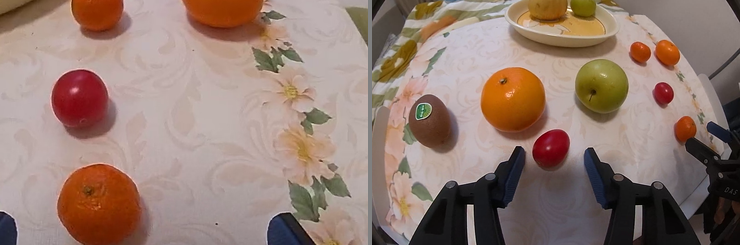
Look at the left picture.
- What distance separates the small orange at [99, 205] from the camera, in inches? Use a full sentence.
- Measured from the camera, the small orange at [99, 205] is 4.6 inches away.
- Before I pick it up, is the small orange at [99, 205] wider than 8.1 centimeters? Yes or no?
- No.
